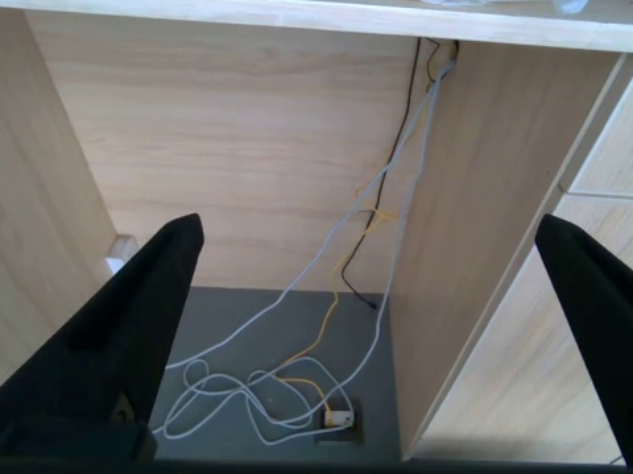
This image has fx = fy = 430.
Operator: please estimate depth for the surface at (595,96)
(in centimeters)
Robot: approximately 33.6 centimeters
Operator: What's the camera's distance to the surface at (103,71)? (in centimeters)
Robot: approximately 82.4 centimeters
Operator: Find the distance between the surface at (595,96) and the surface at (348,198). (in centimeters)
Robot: approximately 66.7 centimeters
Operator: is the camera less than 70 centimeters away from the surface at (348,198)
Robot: nope
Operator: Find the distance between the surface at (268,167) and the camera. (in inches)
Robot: approximately 37.2 inches
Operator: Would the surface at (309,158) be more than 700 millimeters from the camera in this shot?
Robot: yep
